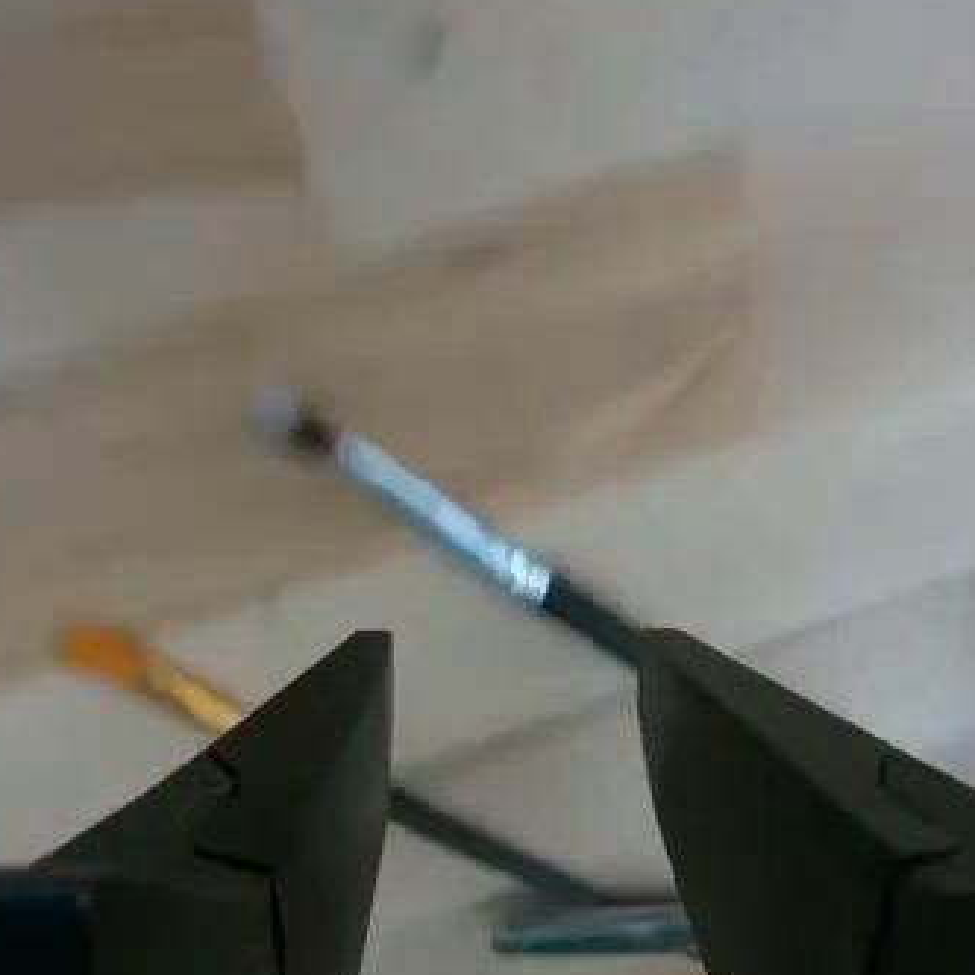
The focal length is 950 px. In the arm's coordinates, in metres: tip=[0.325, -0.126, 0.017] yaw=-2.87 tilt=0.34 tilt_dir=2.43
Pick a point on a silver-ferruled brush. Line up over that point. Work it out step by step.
Silver-ferruled brush: pixel (436, 521)
Going straight down, the gripper lands at: (467, 510)
Gap right in the picture ≈ -0.004 m
Gap up in the picture ≈ -0.001 m
Picture right, in the arm's axes = (cos(yaw), sin(yaw)) = (cos(-2.87), sin(-2.87)) = (-0.963, -0.268)
Picture up, in the arm's axes = (-sin(yaw), cos(yaw)) = (0.268, -0.963)
Move = gap right × picture right + gap up × picture up = -0.004 × (-0.963, -0.268) + (-0.001) × (0.268, -0.963) = (0.004, 0.002) m
Target = tip + move = (0.325, -0.126) + (0.004, 0.002) = (0.329, -0.124) m
Length of the move = √(0.004² + 0.002²) = 0.004 m
Lined up before moving (within 0.02 m)? 0.004 < 0.02, so yes
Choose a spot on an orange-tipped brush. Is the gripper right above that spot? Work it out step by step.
Orange-tipped brush: pixel (148, 668)
Going straight down, the gripper lands at: (467, 510)
Gap right in the picture ≈ -0.048 m
Gap up in the picture ≈ -0.022 m
Picture right, in the arm's axes = (cos(yaw), sin(yaw)) = (cos(-2.87), sin(-2.87)) = (-0.963, -0.268)
Picture up, in the arm's axes = (-sin(yaw), cos(yaw)) = (0.268, -0.963)
Move = gap right × picture right + gap up × picture up = -0.048 × (-0.963, -0.268) + (-0.022) × (0.268, -0.963) = (0.040, 0.034) m
Target = tip + move = (0.325, -0.126) + (0.040, 0.034) = (0.365, -0.092) m
Length of the move = √(0.040² + 0.034²) = 0.052 m
Lined up (within 0.02 m)? 0.052 ≥ 0.02, so no
